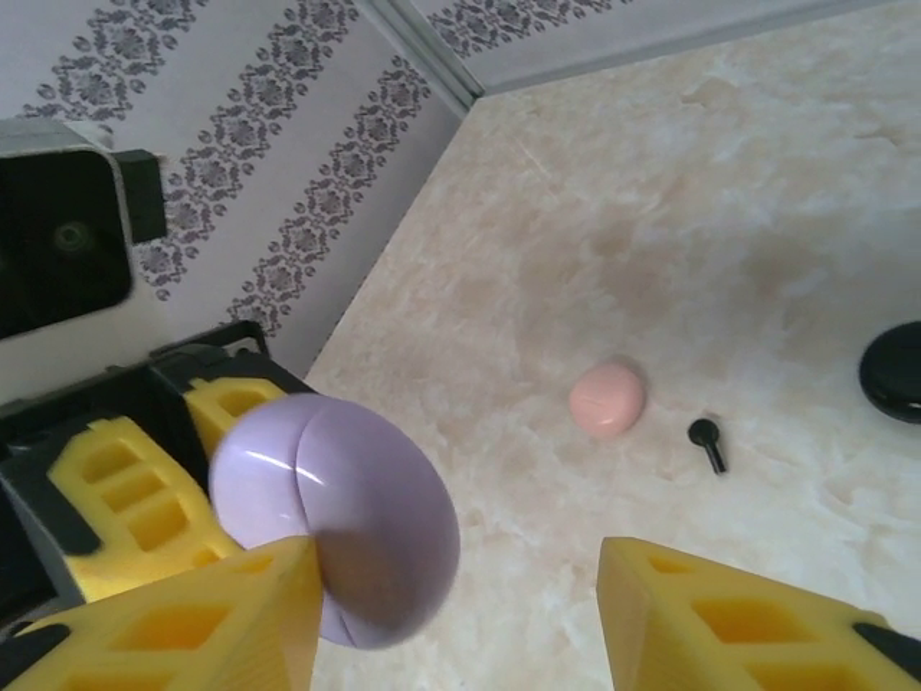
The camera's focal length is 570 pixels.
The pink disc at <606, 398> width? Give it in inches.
About 2.0 in across.

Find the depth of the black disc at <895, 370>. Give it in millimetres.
The camera is 254 mm from the black disc at <895, 370>.

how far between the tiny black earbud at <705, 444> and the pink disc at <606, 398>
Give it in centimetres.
Around 6.7 cm, point to point.

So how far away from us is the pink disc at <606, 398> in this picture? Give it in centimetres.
About 35.5 cm from the camera.

